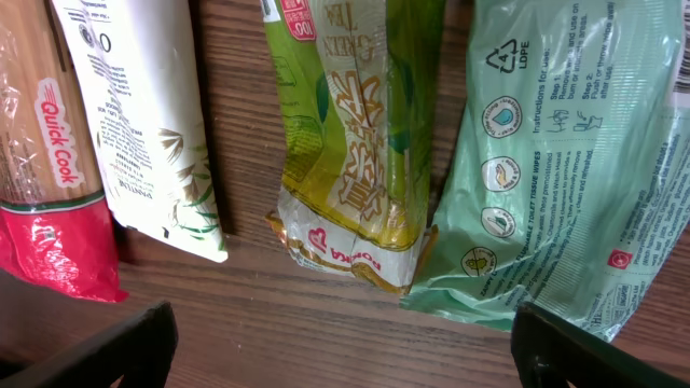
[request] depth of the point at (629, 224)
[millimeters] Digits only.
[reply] 102
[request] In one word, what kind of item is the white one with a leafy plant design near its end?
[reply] Tube
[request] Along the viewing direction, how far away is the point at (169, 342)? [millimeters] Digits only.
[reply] 93
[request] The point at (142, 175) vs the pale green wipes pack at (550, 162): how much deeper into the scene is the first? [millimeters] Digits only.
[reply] 43
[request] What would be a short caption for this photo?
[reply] Packaged goods on a wooden surface
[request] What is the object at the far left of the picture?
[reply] It is a clear and red plastic packet labelled Quick Cook.
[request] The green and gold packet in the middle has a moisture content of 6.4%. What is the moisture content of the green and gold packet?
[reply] 6.4%
